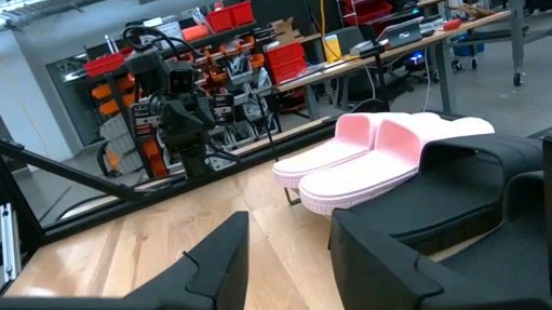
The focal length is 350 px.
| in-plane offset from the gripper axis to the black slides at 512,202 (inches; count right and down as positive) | [+7, +2] |
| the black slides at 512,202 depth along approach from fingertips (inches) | 5 |
